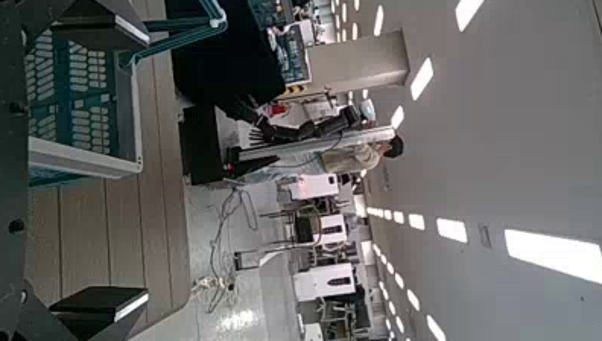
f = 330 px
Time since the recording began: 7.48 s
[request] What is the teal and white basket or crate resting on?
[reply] a table with a plank-like top
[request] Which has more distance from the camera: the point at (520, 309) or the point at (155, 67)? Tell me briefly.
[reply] The point at (520, 309) is the farther one.
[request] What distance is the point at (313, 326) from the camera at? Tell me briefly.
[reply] Depth: 18.3 ft.
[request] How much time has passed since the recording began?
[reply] 7.48 seconds have passed since the recording began.
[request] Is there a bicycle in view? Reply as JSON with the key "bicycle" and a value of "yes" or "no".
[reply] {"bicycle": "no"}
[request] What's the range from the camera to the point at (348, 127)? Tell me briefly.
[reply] Somewhere near 7.6 ft.
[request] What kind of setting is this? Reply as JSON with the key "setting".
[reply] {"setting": "large indoor workspace"}
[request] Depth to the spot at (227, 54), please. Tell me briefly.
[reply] Roughly 6.8 ft from the viewpoint.
